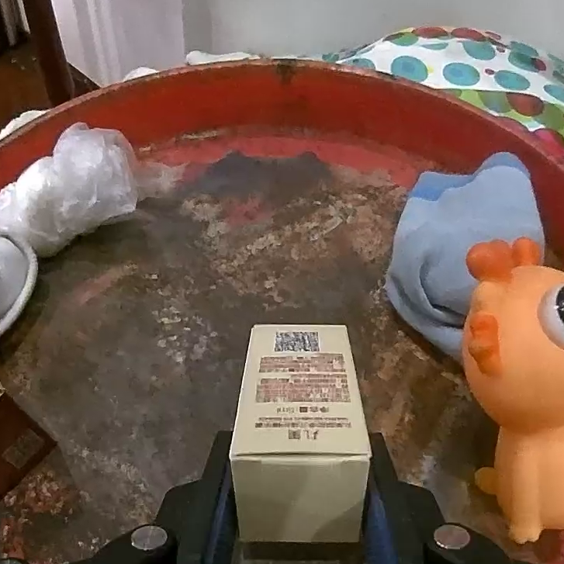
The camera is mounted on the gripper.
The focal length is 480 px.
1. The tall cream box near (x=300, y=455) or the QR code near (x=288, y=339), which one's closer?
The closer one is the tall cream box.
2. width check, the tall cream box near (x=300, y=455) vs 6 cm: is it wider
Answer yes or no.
No
